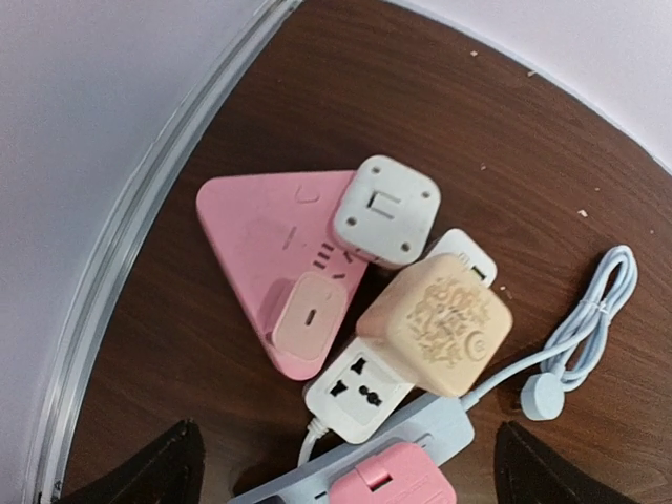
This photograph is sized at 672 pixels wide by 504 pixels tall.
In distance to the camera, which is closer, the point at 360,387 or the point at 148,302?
the point at 360,387

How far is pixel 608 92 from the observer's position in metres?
0.343

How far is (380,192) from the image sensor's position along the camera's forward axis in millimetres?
217

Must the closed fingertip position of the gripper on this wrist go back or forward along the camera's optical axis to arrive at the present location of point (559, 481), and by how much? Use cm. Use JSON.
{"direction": "back", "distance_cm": 3.6}

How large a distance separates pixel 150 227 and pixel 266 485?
0.658ft

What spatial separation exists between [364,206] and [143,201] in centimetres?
17.1

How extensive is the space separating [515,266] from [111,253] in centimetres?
32.5

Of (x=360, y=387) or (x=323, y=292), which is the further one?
(x=360, y=387)

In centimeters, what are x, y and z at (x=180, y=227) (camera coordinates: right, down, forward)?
(-12.3, -2.6, 24.3)

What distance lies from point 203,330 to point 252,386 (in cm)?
5.2

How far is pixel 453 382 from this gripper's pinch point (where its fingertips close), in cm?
8.2

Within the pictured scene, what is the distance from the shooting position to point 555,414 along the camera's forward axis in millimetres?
217

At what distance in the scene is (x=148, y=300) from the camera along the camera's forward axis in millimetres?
227

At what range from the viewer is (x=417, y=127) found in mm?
296

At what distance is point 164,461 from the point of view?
0.070 metres

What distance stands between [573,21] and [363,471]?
1.600 feet

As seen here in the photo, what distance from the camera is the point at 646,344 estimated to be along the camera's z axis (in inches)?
11.31

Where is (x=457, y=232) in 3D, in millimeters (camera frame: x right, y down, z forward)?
(80, -21, 242)

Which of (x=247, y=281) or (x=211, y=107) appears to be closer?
(x=247, y=281)

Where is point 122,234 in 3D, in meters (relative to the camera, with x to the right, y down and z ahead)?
(-0.170, -0.021, 0.232)

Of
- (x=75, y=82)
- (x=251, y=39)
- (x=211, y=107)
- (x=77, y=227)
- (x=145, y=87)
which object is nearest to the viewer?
(x=75, y=82)

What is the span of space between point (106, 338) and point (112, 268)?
0.172ft

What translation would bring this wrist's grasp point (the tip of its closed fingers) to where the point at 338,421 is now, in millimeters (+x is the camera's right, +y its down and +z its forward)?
(-5, 44, 106)

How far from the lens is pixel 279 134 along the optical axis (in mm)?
273

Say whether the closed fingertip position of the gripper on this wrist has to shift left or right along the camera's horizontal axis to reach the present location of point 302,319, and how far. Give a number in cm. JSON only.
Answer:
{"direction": "left", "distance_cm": 2.1}

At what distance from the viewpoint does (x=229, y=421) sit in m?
0.216

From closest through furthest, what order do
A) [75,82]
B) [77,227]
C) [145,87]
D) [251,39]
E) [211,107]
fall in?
[75,82] < [77,227] < [145,87] < [211,107] < [251,39]
